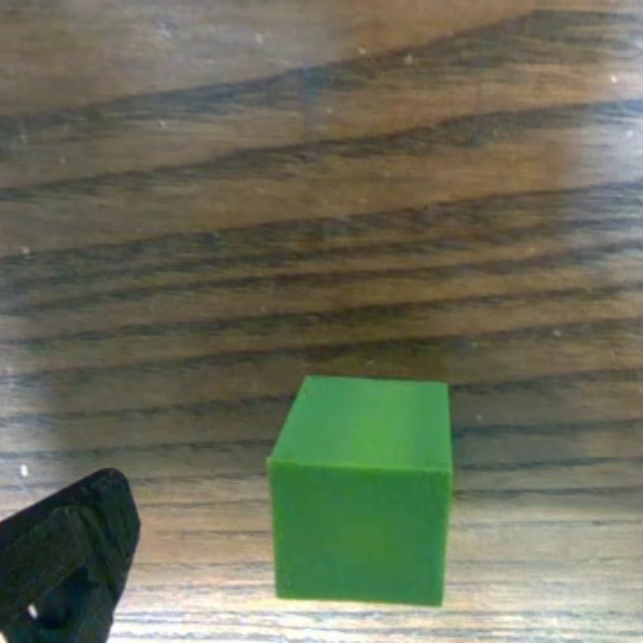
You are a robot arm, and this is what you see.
Prompt: Does the green cube measure less than 2 in from side to side?
Response: Yes.

Prompt: distance camera the green cube
Response: It's 3.2 in away.

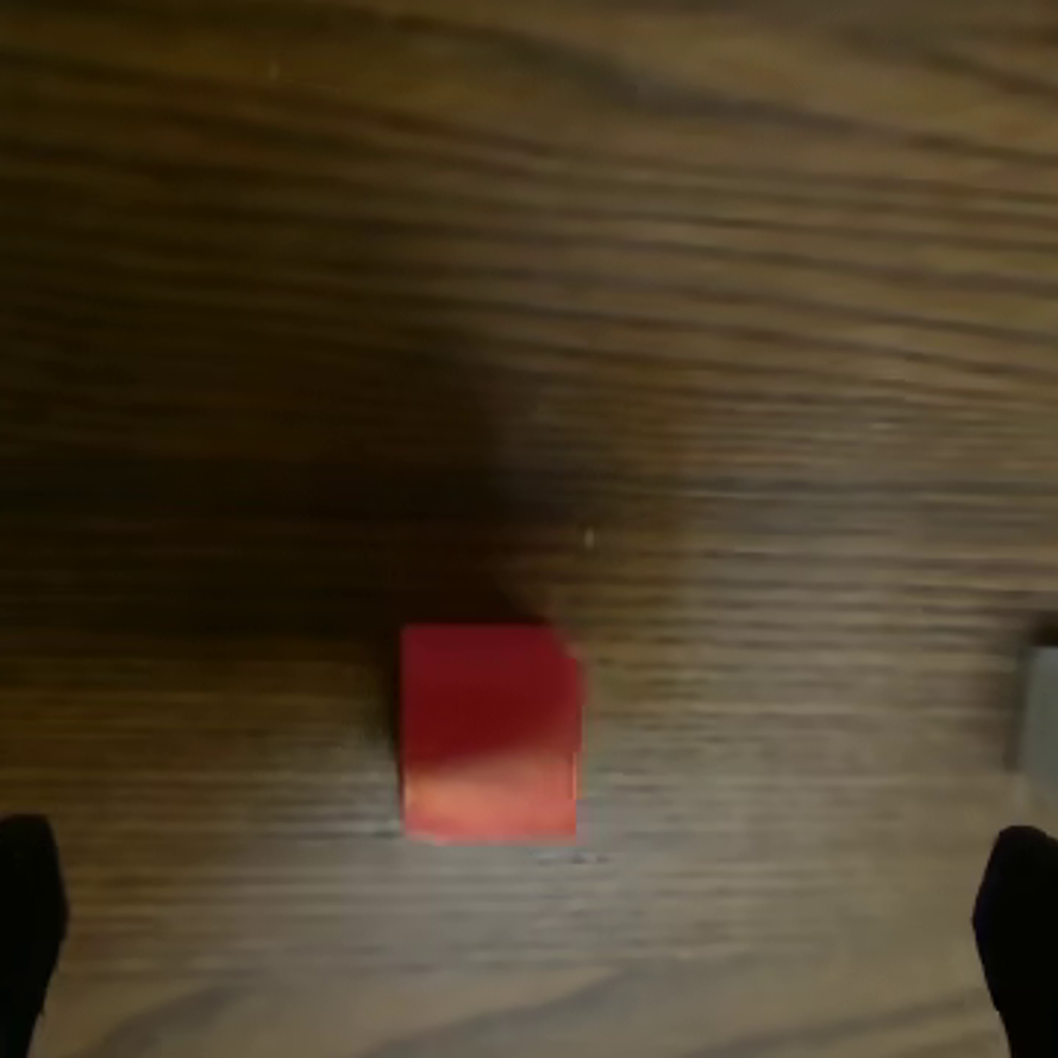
Prompt: Does the small red cube measure less than 2 in from side to side?
Response: Yes.

Prompt: distance camera the dark wood-grain worktop
Response: It's 5.9 in away.

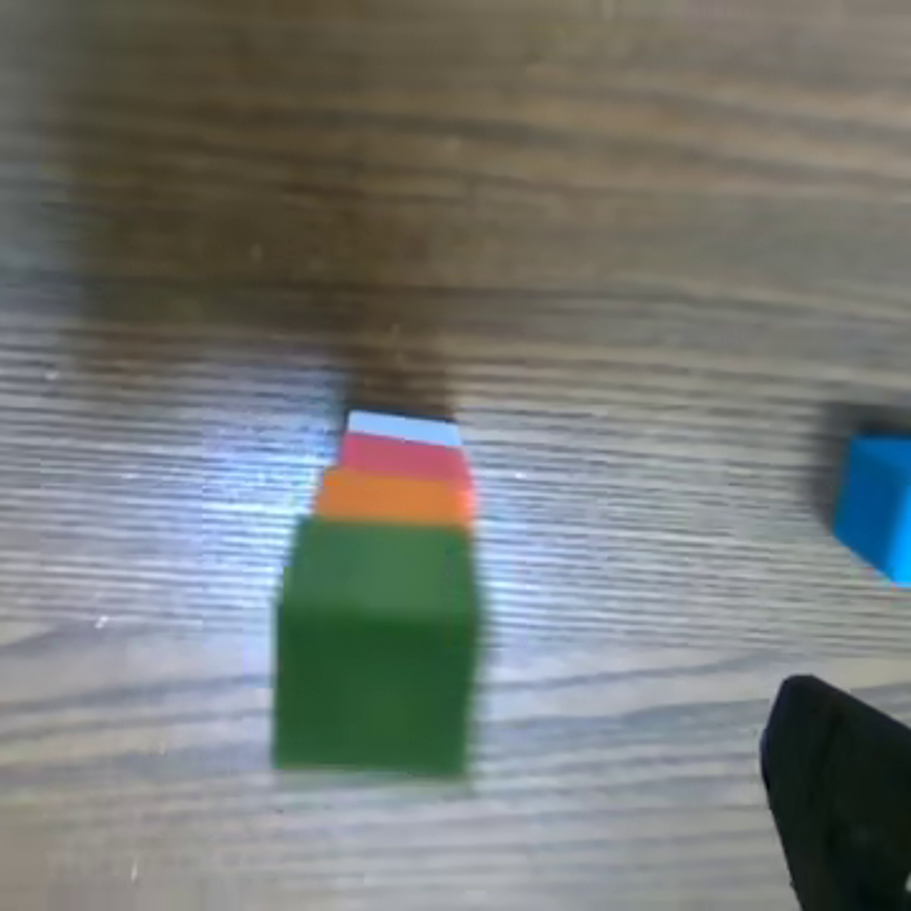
Prompt: distance camera the green cube
Response: It's 4.1 in away.

